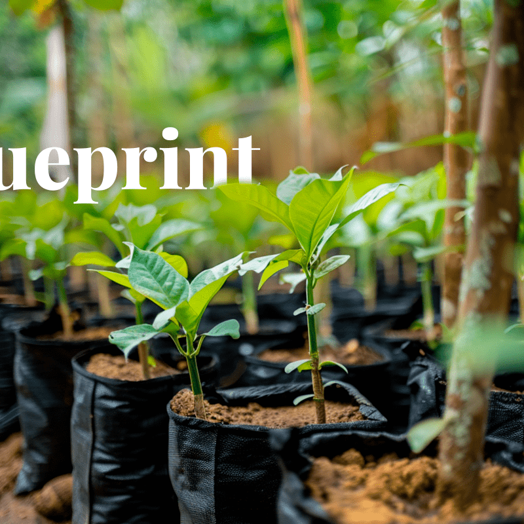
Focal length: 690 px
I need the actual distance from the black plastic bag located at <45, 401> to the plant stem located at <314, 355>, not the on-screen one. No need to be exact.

366 millimetres

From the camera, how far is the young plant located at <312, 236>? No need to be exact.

446 millimetres

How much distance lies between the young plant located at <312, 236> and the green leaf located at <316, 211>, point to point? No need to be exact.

20 millimetres

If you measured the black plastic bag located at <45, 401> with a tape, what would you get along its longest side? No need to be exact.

180 millimetres

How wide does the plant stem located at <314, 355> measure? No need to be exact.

6 millimetres

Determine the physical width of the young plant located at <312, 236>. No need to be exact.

109 millimetres

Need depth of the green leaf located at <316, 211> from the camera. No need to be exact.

434 millimetres

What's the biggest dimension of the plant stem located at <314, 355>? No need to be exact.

102 millimetres

